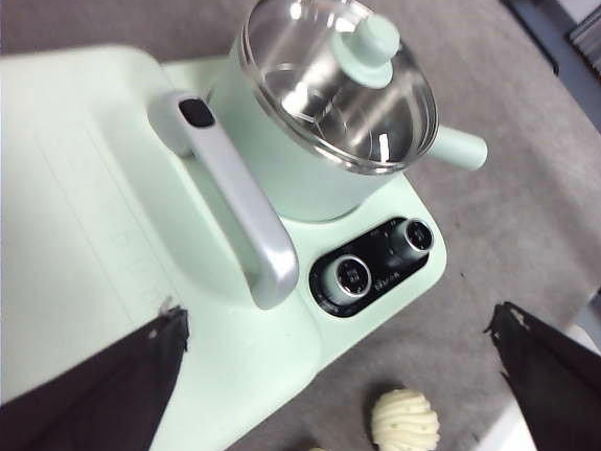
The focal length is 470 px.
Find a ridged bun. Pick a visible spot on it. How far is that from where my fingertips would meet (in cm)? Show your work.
Where the fingertips would meet: at (346, 319), depth ~ 12.3 cm
Ridged bun: at (407, 421), depth ~ 36.5 cm
Forward = object depth - fingertip depth = 36.5 - 12.3 = 24.2 cm
Right of the fingertips ~ 4.9 cm
Down from the fingertips ~ 13.6 cm
Total distance = sqrt(forward**2 + right**2 + down**2) = sqrt(24.2**2 + 4.9**2 + 13.6**2) = 28.2 cm
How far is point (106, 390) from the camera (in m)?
0.087
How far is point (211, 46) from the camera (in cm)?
47.9
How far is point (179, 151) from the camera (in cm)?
29.3
